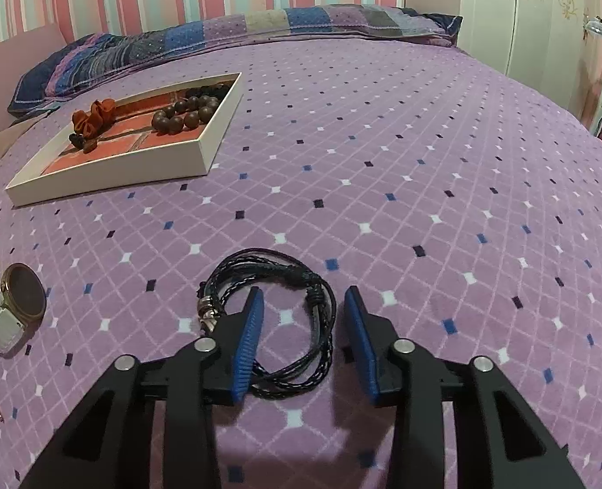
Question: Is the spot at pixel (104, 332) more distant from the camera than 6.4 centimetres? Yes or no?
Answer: Yes

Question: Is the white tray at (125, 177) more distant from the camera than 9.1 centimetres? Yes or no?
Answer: Yes

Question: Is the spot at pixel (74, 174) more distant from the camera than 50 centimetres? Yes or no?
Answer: No

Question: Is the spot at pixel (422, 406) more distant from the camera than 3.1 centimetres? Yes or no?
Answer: Yes

